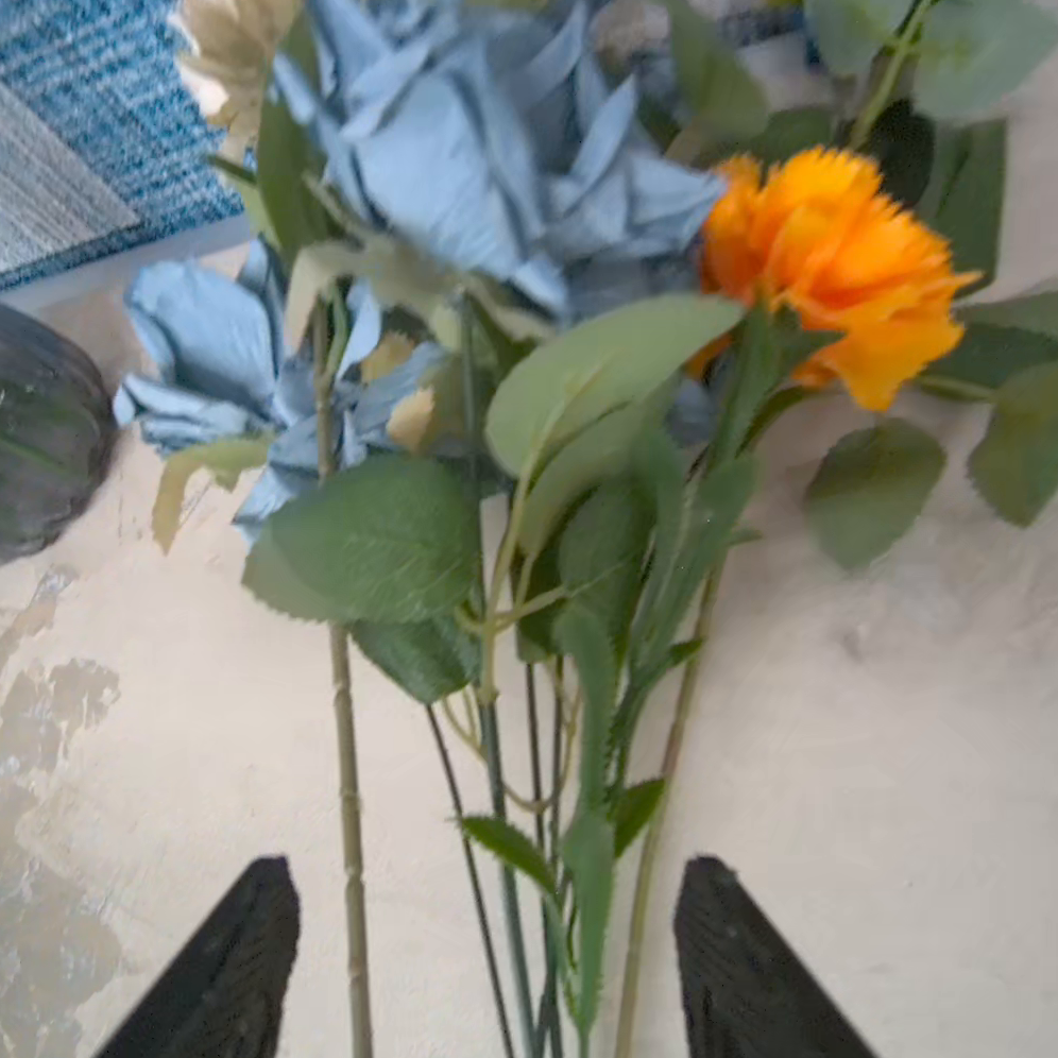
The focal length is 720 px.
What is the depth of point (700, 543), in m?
0.159
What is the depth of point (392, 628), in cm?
16.8
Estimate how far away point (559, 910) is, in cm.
15.2
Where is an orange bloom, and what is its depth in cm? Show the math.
Position in the image: (818, 248)
Endpoints: (731, 160), (923, 368)
Size in the image = sqrt((923 - 731)^2 + (368 - 160)^2) = 283 px
True size ≈ 6.2 cm
Distance from the camera = focal length * true size / size in the image = 720 * 6.2 / 283 = 15.8 cm
